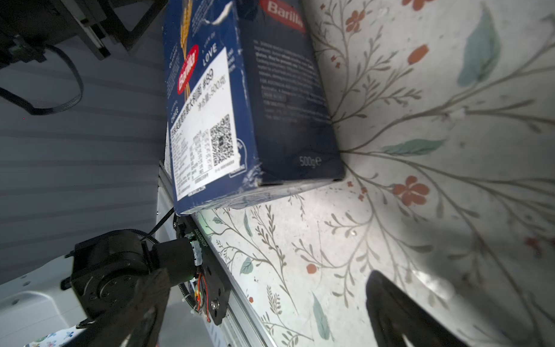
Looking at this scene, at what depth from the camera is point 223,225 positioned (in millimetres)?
270

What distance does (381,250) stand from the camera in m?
0.13

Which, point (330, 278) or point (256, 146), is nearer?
point (256, 146)

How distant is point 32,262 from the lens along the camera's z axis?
0.44m

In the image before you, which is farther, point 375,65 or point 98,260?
point 98,260

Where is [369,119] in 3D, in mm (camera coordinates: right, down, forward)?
(56, -31, 126)

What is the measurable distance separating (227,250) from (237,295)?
0.05 m

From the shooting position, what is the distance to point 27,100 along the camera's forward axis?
1.131 ft

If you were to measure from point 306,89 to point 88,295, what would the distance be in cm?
30.1

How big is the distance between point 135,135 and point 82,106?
110mm

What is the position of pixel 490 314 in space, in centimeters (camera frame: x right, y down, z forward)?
(9.1, 5.7, 9.4)

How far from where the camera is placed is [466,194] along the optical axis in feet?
0.32

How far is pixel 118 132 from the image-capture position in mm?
452

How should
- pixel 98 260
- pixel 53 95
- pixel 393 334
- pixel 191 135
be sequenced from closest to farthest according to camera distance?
1. pixel 393 334
2. pixel 191 135
3. pixel 98 260
4. pixel 53 95

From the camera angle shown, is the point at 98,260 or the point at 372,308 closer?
the point at 372,308

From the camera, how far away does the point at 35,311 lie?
0.641 feet

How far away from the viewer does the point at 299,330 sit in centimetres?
17.7

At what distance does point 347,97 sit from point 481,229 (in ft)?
0.30

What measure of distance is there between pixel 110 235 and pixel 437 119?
1.158ft

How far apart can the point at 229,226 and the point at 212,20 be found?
0.685 feet

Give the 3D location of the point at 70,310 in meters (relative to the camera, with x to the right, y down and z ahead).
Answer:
(-0.227, 0.141, 0.212)

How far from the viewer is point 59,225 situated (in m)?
0.45

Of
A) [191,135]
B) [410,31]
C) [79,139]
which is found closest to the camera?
[410,31]
